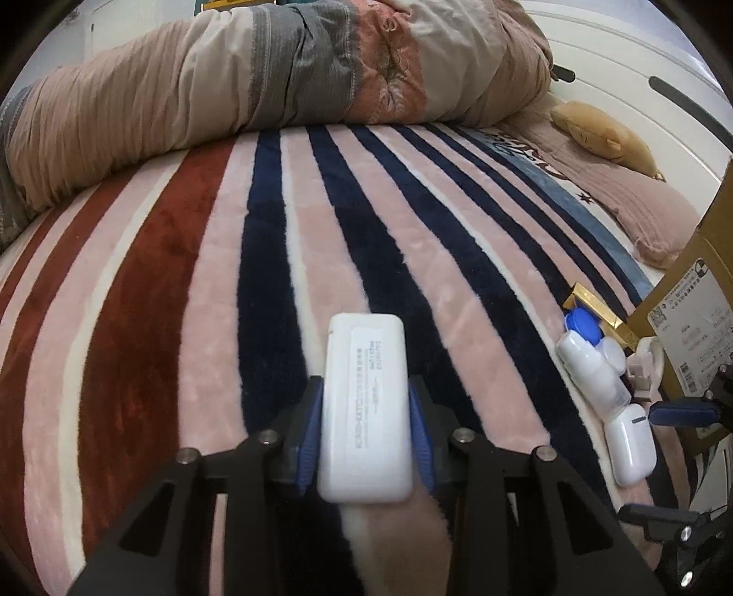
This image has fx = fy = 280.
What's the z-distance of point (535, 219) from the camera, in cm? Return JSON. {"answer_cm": 24.3}
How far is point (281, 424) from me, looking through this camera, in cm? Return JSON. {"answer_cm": 8.6}
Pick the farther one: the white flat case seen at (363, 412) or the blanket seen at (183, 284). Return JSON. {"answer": "blanket"}
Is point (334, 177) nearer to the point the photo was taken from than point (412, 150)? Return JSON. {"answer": true}
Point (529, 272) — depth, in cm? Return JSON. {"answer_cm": 18.5}
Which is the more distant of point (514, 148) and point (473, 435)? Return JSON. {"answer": "point (514, 148)"}
